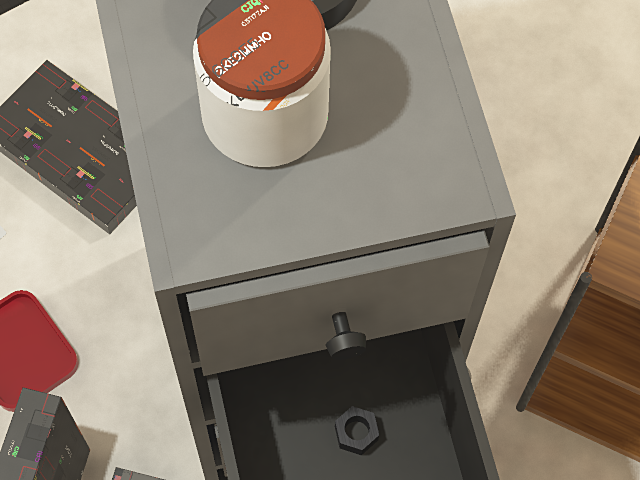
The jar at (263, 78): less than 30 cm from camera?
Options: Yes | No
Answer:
No
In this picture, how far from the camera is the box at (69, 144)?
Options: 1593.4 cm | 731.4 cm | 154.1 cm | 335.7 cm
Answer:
154.1 cm
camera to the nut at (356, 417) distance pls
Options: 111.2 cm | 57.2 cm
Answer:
111.2 cm
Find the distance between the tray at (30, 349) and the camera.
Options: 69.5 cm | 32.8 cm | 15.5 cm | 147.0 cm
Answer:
147.0 cm
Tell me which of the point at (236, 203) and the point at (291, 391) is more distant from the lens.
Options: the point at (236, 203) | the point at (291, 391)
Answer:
the point at (291, 391)
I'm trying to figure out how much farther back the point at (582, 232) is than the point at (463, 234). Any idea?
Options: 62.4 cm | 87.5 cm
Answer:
62.4 cm
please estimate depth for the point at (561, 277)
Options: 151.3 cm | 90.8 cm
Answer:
151.3 cm
